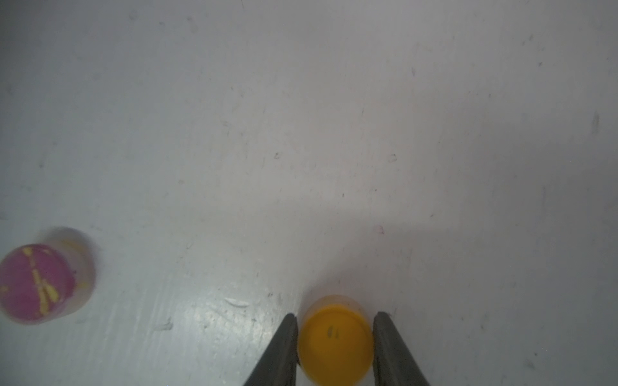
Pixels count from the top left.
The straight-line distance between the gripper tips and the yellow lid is 6 millimetres.
